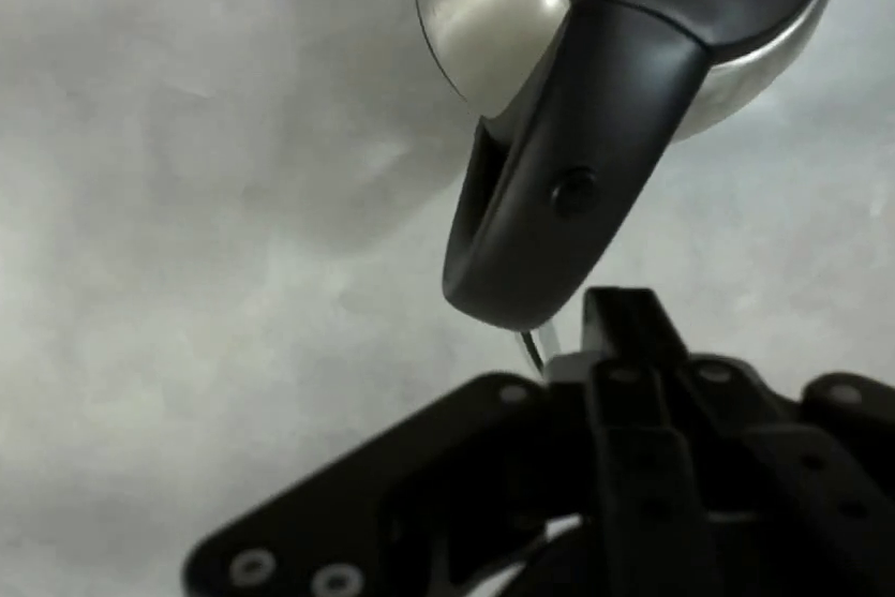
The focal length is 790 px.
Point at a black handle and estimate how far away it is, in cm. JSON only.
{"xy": [592, 118], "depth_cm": 22.0}
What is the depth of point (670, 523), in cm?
8.5
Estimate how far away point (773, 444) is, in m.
0.101
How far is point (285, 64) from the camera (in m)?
0.427
